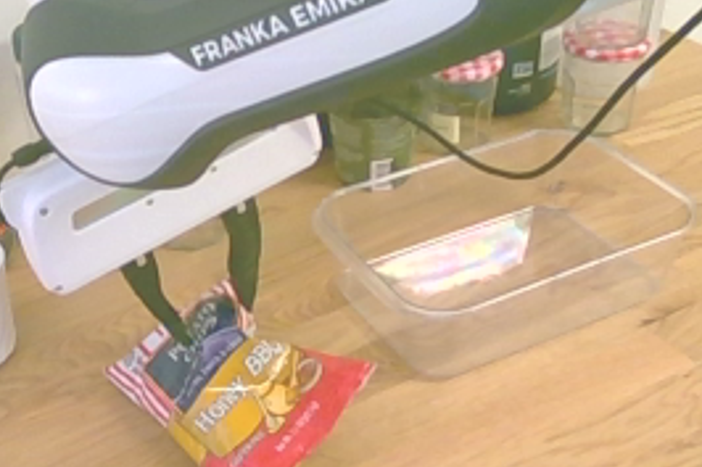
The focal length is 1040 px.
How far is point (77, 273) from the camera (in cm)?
63.0
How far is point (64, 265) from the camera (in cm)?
62.2
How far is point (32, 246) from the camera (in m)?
0.605
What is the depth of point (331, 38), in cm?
36.5
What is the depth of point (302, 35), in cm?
36.9
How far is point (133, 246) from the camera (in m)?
0.640
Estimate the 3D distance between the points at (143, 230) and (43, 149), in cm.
8.3
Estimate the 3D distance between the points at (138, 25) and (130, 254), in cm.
25.9
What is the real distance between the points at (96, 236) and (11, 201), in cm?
5.4
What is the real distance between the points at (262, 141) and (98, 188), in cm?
10.9
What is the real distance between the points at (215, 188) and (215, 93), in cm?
24.6
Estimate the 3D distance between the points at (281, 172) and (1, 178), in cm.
17.8
